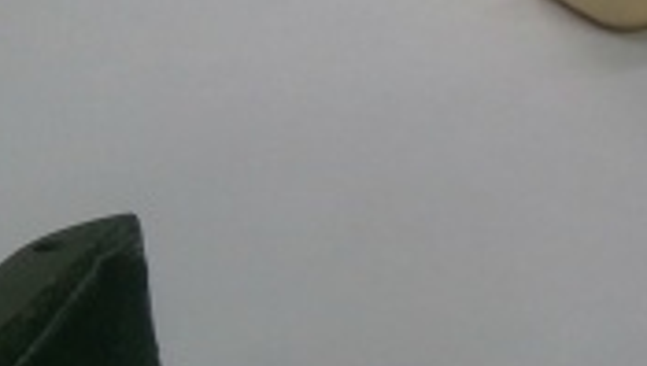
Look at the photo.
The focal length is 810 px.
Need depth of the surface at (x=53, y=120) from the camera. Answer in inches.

Its depth is about 12.7 in.

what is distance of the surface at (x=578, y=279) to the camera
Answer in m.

The surface at (x=578, y=279) sits about 0.236 m away.

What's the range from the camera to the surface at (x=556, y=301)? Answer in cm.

The surface at (x=556, y=301) sits about 22.8 cm away.

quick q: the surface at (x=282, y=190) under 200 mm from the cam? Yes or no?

no

